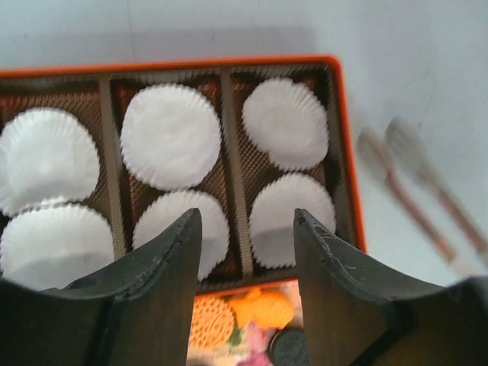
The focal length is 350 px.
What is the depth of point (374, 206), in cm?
37.5
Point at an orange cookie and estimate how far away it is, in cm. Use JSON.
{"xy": [212, 327], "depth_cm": 32.2}
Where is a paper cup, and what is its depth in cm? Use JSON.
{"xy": [44, 163], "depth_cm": 31.0}
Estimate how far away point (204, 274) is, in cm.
31.4
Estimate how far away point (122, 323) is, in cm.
5.6
